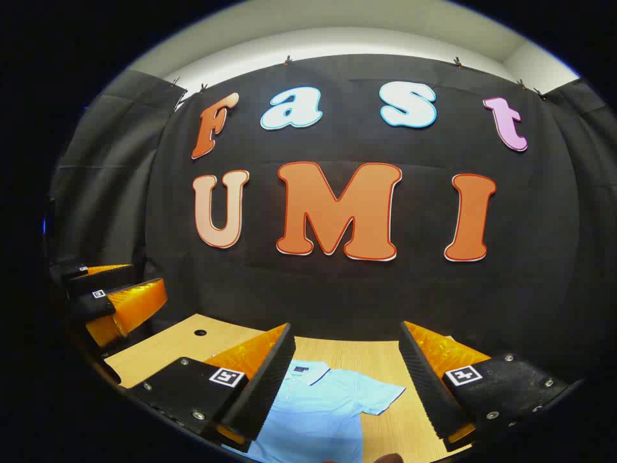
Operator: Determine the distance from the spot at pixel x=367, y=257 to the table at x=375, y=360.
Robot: Roughly 37.9cm.
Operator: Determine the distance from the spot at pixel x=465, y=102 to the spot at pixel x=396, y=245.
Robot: Roughly 70.4cm.
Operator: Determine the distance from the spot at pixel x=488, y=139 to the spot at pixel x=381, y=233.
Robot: Roughly 57.6cm.
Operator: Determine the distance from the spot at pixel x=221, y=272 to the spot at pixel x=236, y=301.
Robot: Roughly 13.4cm.
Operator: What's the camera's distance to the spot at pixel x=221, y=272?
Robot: Roughly 70.0cm.
